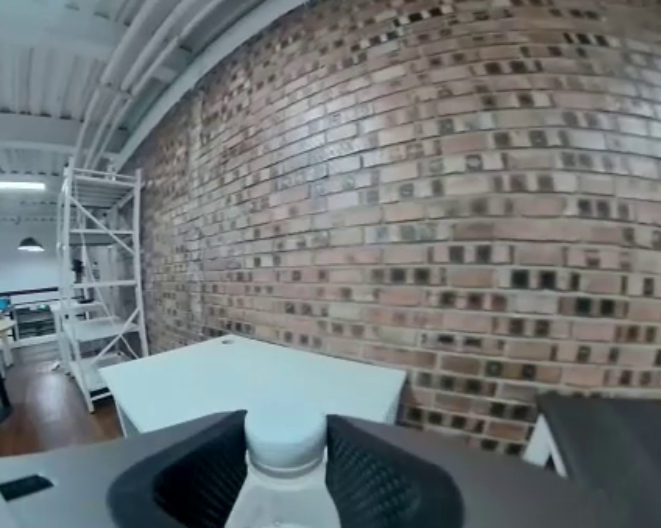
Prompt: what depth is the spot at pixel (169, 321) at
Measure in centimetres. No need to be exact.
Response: ~138cm

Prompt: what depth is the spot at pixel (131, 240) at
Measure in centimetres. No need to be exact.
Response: ~162cm

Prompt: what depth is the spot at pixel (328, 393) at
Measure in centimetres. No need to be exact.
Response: ~54cm

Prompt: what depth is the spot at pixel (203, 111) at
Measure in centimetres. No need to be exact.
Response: ~119cm

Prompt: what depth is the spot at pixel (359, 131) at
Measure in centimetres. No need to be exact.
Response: ~76cm

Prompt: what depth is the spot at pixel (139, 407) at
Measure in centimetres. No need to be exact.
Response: ~36cm

